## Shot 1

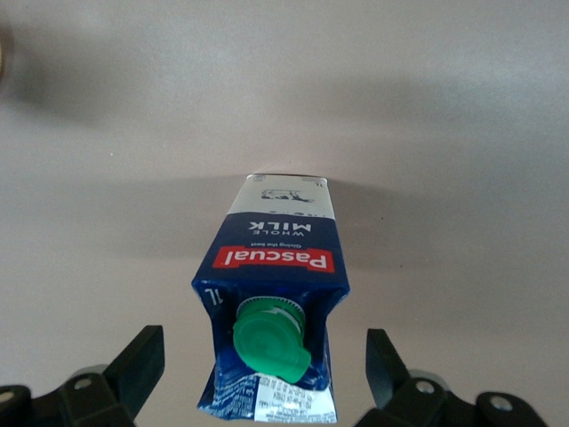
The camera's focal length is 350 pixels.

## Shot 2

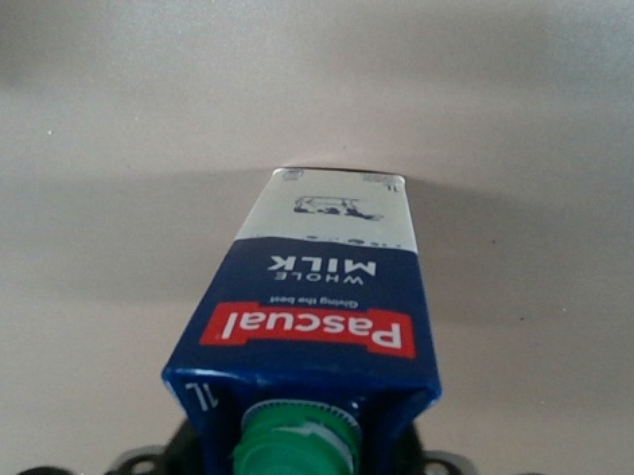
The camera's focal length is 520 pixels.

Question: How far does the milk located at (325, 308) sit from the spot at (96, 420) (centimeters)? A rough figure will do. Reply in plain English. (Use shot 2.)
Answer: Close to 30 cm.

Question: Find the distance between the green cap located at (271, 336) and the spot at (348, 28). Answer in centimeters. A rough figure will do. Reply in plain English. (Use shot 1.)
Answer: Looks like 25 cm.

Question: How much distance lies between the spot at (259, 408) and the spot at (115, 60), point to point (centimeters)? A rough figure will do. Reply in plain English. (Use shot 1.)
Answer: Straight line: 29 cm.

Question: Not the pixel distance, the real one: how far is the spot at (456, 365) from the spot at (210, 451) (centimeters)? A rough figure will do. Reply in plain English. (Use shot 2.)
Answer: They're about 24 cm apart.

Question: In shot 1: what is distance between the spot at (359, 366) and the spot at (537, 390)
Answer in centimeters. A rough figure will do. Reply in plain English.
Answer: That's roughly 21 cm.

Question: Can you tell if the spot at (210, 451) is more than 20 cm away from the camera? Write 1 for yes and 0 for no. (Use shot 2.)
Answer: 0

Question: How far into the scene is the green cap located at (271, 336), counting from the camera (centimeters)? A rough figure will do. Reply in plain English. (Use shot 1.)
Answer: Around 13 cm.

